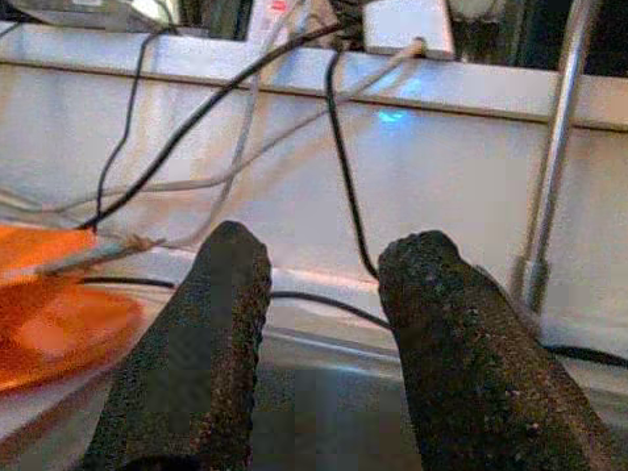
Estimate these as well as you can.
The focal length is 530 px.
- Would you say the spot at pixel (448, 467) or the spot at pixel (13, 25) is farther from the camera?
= spot at pixel (13, 25)
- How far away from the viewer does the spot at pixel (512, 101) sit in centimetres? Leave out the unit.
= 42.3
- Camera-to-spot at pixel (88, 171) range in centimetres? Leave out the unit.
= 49.4
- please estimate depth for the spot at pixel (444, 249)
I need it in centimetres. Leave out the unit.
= 9.6
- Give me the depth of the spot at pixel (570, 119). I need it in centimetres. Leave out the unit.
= 38.7
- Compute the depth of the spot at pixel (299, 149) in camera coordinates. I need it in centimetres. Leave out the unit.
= 45.3
